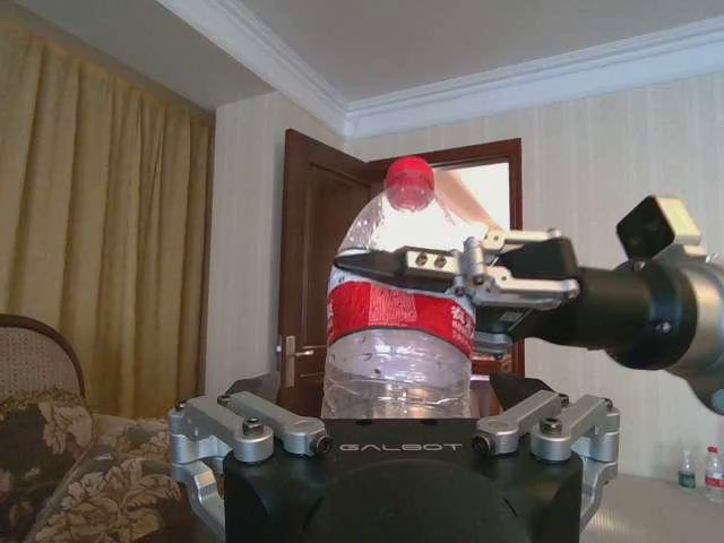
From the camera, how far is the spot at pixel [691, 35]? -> Relative to the camera, the spot at pixel [691, 35] sits at a depth of 209 centimeters.
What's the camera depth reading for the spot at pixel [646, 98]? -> The spot at pixel [646, 98] appears at a camera distance of 217 centimeters.
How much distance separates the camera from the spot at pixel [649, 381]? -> From the viewpoint of this photo, the spot at pixel [649, 381] is 201 centimeters away.
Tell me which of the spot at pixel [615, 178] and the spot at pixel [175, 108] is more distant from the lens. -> As for the spot at pixel [615, 178] and the spot at pixel [175, 108], the farther away is the spot at pixel [175, 108].
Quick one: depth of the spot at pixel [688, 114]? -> Relative to the camera, the spot at pixel [688, 114] sits at a depth of 208 centimeters.
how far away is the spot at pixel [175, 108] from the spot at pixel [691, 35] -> A straight line from the spot at pixel [691, 35] to the spot at pixel [175, 108] would be 280 centimeters long.
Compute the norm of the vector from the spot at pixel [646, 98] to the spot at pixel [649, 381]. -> The spot at pixel [646, 98] and the spot at pixel [649, 381] are 136 centimeters apart.
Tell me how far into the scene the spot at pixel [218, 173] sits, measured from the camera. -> The picture puts the spot at pixel [218, 173] at a depth of 245 centimeters.
